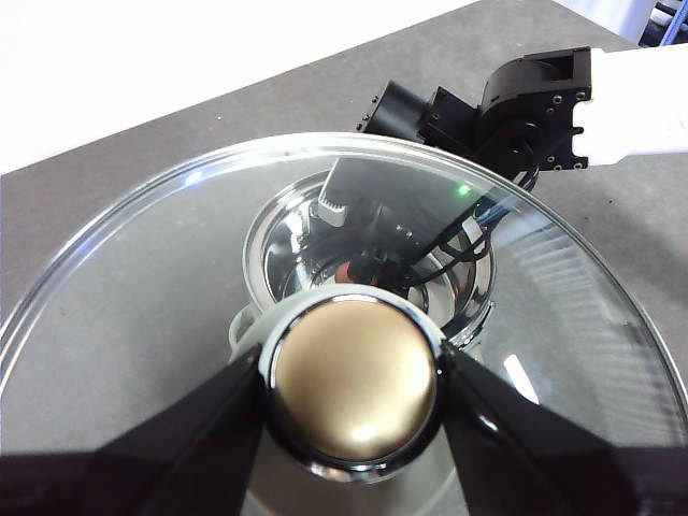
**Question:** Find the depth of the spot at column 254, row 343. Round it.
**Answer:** 13 cm

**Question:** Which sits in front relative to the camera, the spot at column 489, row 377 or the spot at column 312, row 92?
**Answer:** the spot at column 489, row 377

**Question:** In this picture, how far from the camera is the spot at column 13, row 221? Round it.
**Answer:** 66 cm

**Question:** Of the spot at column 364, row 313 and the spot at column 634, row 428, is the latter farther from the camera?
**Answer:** yep

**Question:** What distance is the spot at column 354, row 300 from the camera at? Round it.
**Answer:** 12 cm

